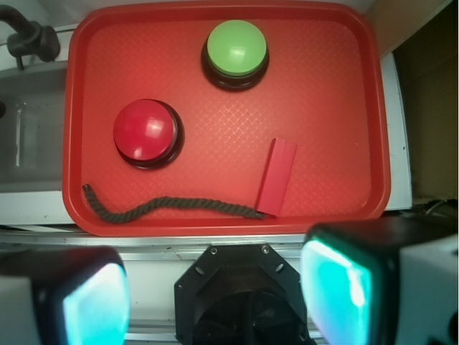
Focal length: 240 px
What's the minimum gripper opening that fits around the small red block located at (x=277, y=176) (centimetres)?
3.1 cm
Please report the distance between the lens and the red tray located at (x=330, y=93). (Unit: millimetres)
311 mm
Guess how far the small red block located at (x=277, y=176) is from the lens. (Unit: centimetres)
29.2 cm
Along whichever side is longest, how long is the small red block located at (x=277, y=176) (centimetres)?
9.3 cm
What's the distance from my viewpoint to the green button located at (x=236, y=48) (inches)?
11.0 in
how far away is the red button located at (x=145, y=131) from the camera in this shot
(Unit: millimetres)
268 mm
